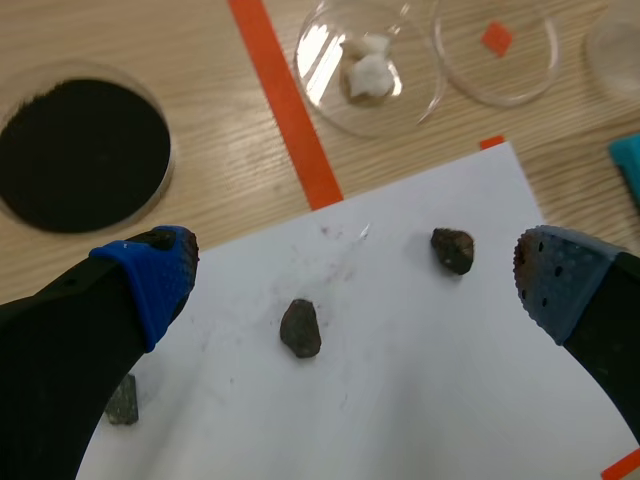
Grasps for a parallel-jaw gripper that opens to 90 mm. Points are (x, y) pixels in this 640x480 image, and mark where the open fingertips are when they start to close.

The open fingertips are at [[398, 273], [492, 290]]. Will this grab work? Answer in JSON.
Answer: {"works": false, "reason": "slips"}

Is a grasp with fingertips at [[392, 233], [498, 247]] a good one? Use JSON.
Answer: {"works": true}

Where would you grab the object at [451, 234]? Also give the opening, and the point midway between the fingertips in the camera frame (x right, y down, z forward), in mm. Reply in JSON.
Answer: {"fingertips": [[413, 249], [480, 253]], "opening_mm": 42, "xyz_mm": [71, 3, 225]}

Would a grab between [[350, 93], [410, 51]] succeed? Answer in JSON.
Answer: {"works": false, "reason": "slips"}

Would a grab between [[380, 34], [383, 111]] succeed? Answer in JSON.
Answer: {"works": true}

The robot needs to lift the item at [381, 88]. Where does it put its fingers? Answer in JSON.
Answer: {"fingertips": [[326, 67], [406, 69]]}

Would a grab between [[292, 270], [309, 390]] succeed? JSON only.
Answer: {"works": true}

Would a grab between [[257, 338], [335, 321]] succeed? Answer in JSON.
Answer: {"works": true}

